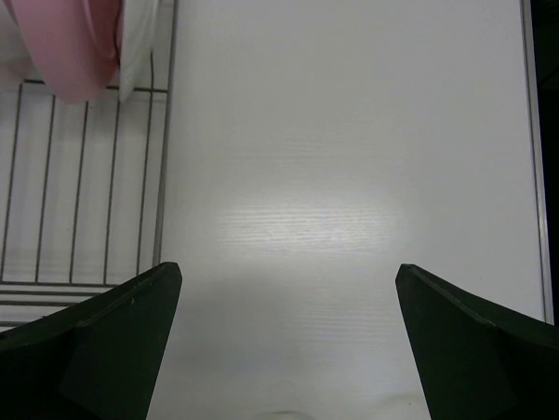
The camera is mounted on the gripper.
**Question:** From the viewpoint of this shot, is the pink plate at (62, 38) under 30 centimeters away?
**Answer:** yes

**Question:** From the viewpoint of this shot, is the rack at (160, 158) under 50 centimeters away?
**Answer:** yes

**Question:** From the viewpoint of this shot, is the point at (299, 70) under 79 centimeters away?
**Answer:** yes

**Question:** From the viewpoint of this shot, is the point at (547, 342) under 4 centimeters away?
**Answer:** no

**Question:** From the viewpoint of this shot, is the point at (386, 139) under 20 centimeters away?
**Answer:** no

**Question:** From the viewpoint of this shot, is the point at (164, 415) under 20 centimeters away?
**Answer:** no

